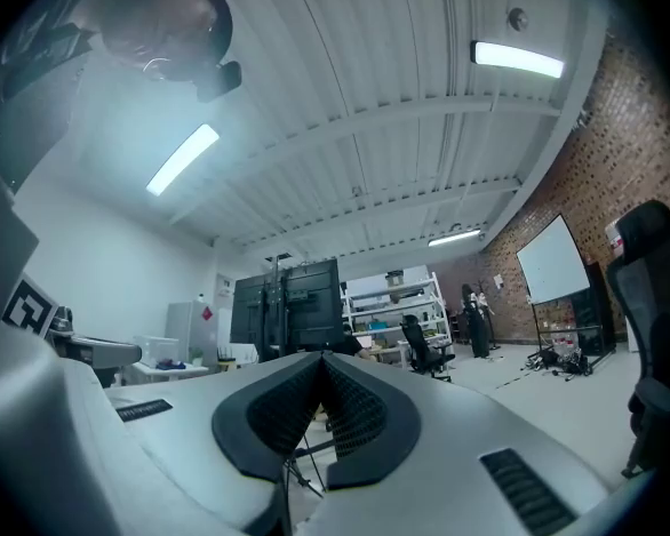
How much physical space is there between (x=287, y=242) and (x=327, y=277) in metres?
2.14

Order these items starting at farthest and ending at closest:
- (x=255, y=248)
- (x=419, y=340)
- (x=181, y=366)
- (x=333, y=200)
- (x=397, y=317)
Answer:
(x=397, y=317) → (x=255, y=248) → (x=333, y=200) → (x=419, y=340) → (x=181, y=366)

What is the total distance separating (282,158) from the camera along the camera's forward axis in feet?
5.39

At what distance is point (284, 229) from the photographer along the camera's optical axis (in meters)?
3.21

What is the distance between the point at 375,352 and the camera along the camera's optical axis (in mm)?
2648

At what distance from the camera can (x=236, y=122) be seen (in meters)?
1.30

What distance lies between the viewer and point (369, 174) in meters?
2.23

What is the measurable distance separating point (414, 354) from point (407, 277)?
2628 millimetres

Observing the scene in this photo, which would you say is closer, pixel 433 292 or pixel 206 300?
pixel 206 300

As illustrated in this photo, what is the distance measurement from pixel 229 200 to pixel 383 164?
231.7 centimetres

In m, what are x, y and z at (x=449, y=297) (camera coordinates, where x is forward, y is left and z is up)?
(4.423, -3.257, -0.845)

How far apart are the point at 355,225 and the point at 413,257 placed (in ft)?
6.78

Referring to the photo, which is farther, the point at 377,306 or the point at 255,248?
the point at 377,306

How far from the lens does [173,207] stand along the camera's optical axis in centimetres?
206.0

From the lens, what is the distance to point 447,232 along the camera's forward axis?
156.95 inches

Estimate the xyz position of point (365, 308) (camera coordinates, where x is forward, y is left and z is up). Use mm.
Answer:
(4410, -788, -1037)

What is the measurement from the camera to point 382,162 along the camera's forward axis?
205.6cm

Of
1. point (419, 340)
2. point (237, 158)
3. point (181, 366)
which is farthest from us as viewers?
point (419, 340)

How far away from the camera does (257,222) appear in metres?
2.88

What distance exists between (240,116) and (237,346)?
3.48 metres

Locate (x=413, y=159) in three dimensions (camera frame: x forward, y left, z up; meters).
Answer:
(2.021, -1.079, 1.462)

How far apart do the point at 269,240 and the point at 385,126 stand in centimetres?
282.6

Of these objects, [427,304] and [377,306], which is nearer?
[427,304]
